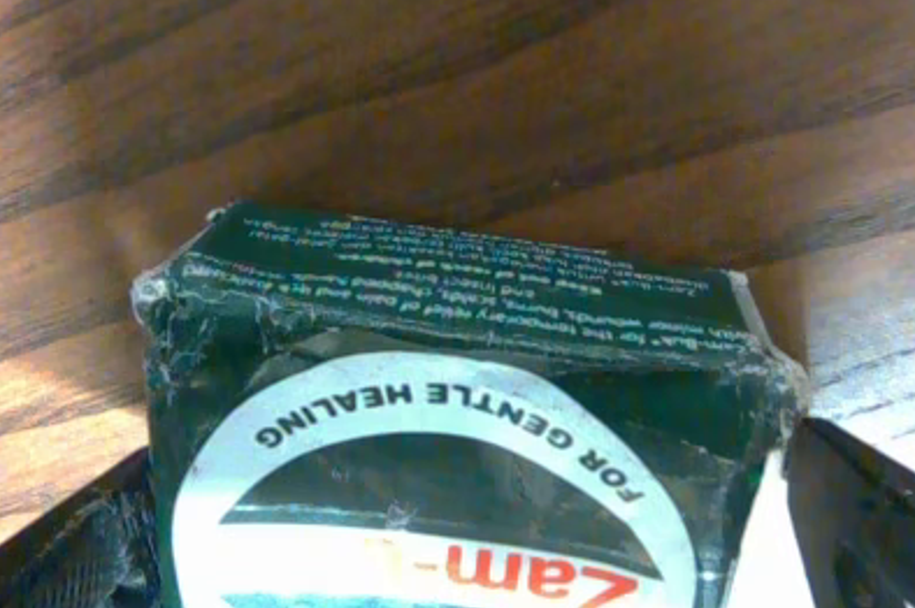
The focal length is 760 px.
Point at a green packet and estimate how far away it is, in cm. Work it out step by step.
Pixel: (472, 416)
Edge pixels: (152, 424), (793, 424)
Apparent size = 793 − 152 = 641 px
Actual size ≈ 6.3 cm
Distance = focal length × actual size / apparent size = 760 × 6.3 / 641 = 7.5 cm
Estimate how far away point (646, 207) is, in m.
0.090
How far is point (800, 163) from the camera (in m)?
0.086
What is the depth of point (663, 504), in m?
0.073
